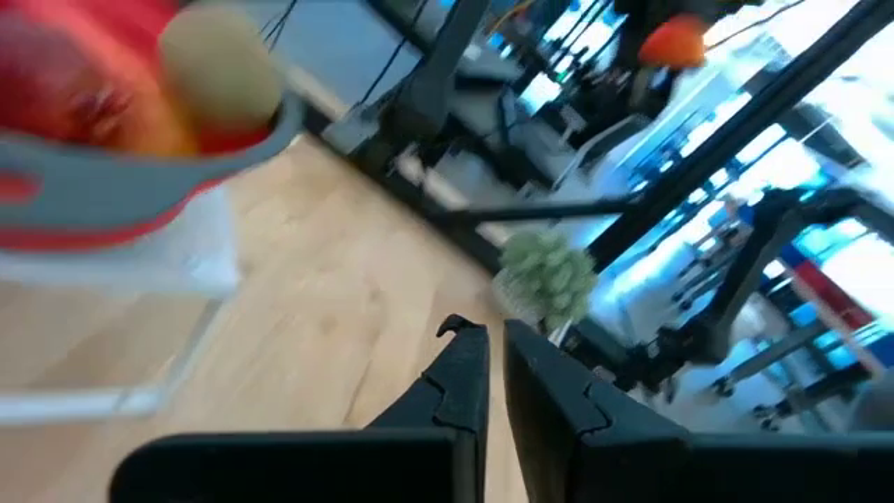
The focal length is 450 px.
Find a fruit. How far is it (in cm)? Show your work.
Location: (218, 69)
Edges: (175, 93), (266, 47)
Size in the image = √((266 − 175)² + (93 − 47)²) = 102 px
True size ≈ 4.6 cm
Depth = focal length × true size / size in the image = 450 × 4.6 / 102 = 20.3 cm
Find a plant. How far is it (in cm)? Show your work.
Location: (548, 267)
Edges: (512, 238), (587, 311)
Size in the image = √((587 − 512)² + (311 − 238)²) = 105 px
True size ≈ 14.3 cm
Depth = focal length × true size / size in the image = 450 × 14.3 / 105 = 61.3 cm
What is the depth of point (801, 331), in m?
3.48
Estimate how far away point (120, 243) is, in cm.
20.3
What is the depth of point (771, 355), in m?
3.46
